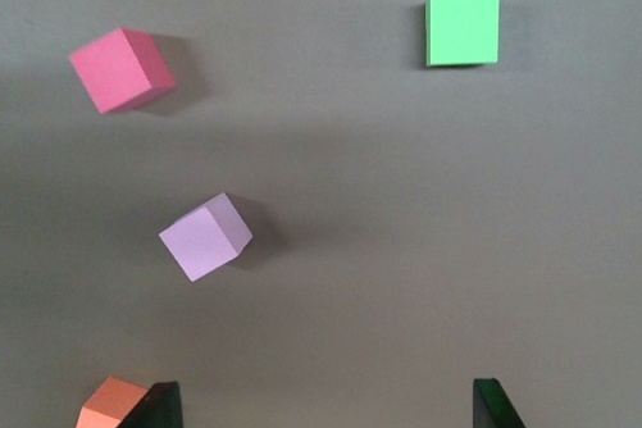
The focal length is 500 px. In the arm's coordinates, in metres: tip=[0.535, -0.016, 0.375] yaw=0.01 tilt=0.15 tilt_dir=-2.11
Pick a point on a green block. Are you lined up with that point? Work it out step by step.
Green block: at (463, 18)
Spot straight below the gripper: (375, 175)
Offset right in the image ≈ 0.080 m
Offset up in the image ≈ 0.150 m
Image right, in the arm's axes = (cos(yaw), sin(yaw)) = (cos(0.01), sin(0.01)) = (1.000, 0.010)
Image up, in the arm's axes = (-sin(yaw), cos(yaw)) = (-0.010, 1.000)
Move = offset right × image right + offset up × image up = 0.080 × (1.000, 0.010) + 0.150 × (-0.010, 1.000) = (0.079, 0.151) m
Target = tip + move = (0.535, -0.016) + (0.079, 0.151) = (0.614, 0.135) m
Length of the move = √(0.079² + 0.151²) = 0.170 m
Lined up (within 0.02 m)? 0.170 ≥ 0.02, so no
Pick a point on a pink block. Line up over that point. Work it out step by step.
Pink block: at (123, 72)
Spot straight below the gripper: (375, 175)
Offset right in the image ≈ -0.234 m
Offset up in the image ≈ 0.109 m
Image right, in the arm's axes = (cos(yaw), sin(yaw)) = (cos(0.01), sin(0.01)) = (1.000, 0.010)
Image up, in the arm's axes = (-sin(yaw), cos(yaw)) = (-0.010, 1.000)
Move = offset right × image right + offset up × image up = -0.234 × (1.000, 0.010) + 0.109 × (-0.010, 1.000) = (-0.235, 0.107) m
Target = tip + move = (0.535, -0.016) + (-0.235, 0.107) = (0.300, 0.091) m
Length of the move = √((-0.235)² + 0.107²) = 0.258 m
Lined up before moving (within 0.02 m)? 0.258 ≥ 0.02, so no
